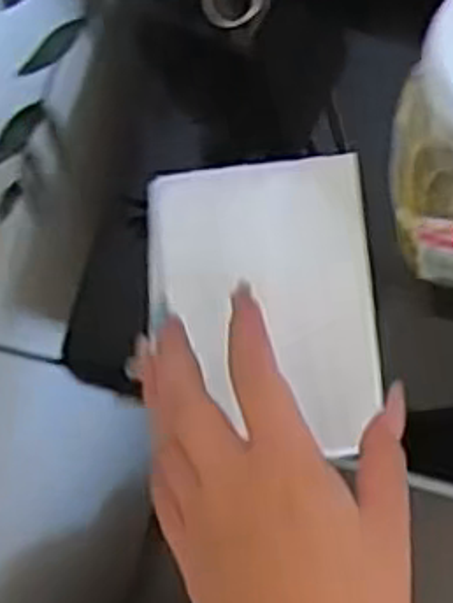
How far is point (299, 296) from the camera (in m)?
0.430
